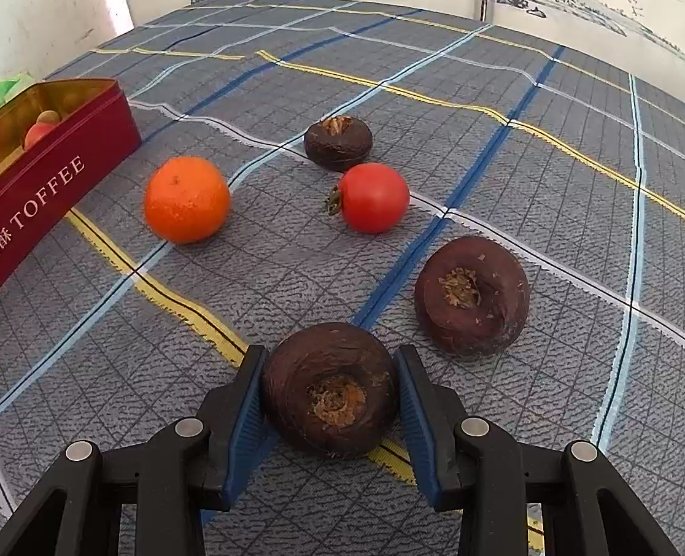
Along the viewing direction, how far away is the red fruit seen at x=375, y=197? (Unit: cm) 15.1cm
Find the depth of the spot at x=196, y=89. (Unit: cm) 27.6cm
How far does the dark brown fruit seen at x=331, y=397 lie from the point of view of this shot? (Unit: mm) 102mm
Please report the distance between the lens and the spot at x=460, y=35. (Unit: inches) 14.0in
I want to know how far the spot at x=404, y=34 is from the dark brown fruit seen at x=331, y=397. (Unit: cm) 39.6cm
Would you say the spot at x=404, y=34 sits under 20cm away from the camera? No
